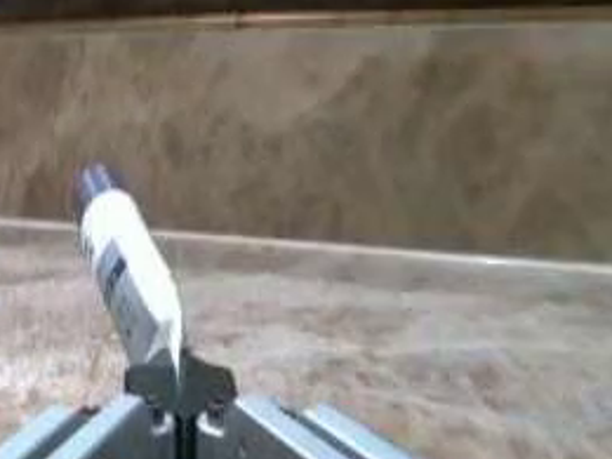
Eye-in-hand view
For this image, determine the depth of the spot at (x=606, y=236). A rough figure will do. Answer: 56 centimeters
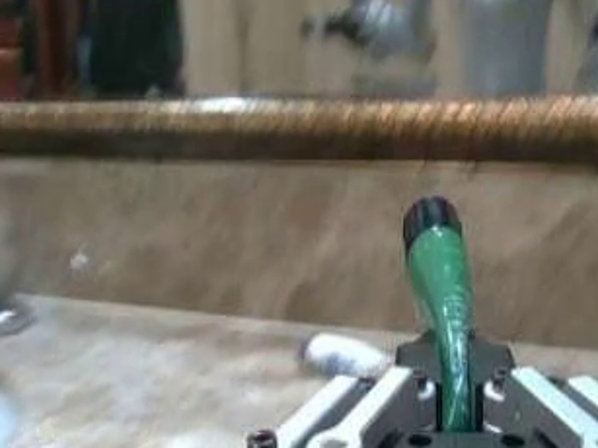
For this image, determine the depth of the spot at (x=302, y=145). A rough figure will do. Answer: 64 centimeters
